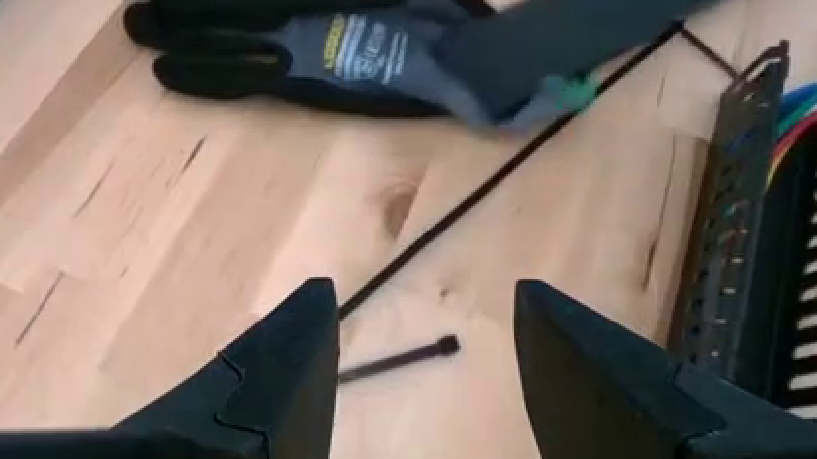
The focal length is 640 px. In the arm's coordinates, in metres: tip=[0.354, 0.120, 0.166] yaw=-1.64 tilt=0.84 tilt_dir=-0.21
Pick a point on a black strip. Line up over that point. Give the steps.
Black strip: pixel (554, 36)
Going straight down, the gripper lands at: (343, 441)
Gap right in the picture ≈ 0.102 m
Gap up in the picture ≈ 0.194 m
Picture right, in the arm's axes = (cos(yaw), sin(yaw)) = (cos(-1.64), sin(-1.64)) = (-0.069, -0.998)
Picture up, in the arm's axes = (-sin(yaw), cos(yaw)) = (0.998, -0.069)
Move = gap right * picture right + gap up * picture up = 0.102 * (-0.069, -0.998) + 0.194 * (0.998, -0.069) = (0.187, -0.115) m
Target = tip + move = (0.354, 0.120) + (0.187, -0.115) = (0.541, 0.005) m
Length of the move = sqrt(0.187^2 + (-0.115)^2) = 0.220 m
Lined up before moving (within 0.02 m)? 0.220 >= 0.02, so no
